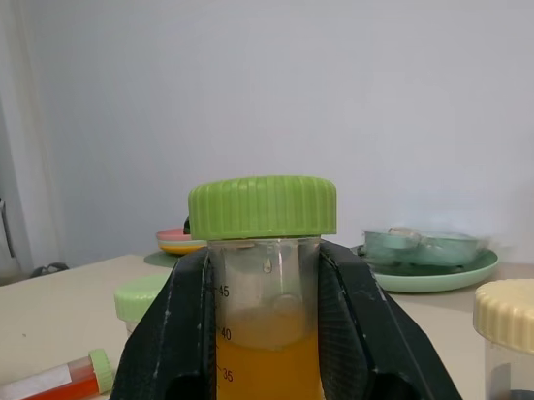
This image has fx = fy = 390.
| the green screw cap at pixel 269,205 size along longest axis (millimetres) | 33 |
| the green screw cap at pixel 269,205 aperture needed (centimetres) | 1.2 |
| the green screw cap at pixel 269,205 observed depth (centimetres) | 7.7 |
